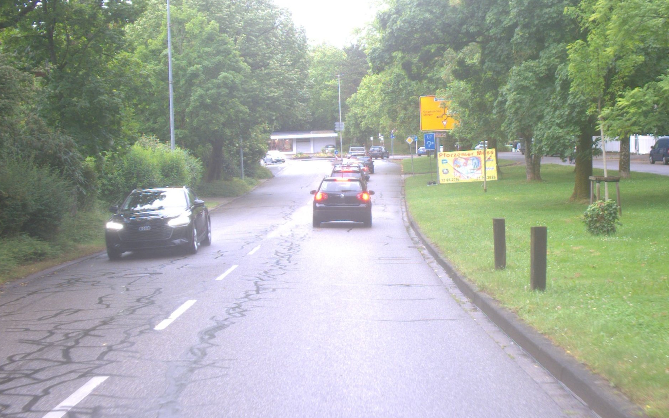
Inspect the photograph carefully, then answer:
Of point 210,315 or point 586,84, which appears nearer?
point 210,315

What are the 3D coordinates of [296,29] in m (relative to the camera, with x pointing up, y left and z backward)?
(9.54, 2.04, -65.10)

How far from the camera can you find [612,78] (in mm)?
38780

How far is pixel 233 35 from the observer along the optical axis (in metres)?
55.8

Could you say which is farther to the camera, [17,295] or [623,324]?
[17,295]

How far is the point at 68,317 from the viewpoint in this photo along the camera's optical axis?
46.7 ft

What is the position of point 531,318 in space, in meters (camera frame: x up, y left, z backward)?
(-1.07, -1.93, -11.89)

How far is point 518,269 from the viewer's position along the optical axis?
665 inches

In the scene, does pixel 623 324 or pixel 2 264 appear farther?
pixel 2 264

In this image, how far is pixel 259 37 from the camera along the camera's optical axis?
6567 cm

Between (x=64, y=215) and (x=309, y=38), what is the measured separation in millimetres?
40417

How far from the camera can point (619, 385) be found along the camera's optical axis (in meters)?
8.00

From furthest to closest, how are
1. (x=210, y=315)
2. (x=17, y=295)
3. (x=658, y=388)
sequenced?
(x=17, y=295) > (x=210, y=315) > (x=658, y=388)

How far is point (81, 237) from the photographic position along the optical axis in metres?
27.6

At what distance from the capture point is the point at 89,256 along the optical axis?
2587 cm

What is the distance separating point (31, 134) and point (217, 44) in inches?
1132

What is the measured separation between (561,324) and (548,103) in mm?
26513

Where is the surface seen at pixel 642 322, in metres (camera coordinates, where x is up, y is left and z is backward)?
(-1.06, -2.89, -11.41)

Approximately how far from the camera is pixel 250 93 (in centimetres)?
6209

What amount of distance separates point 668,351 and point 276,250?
15627 mm

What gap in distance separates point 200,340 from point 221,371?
182 centimetres

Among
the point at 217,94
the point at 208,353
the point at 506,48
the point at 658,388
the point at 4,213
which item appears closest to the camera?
the point at 658,388

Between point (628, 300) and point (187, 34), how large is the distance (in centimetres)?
4663
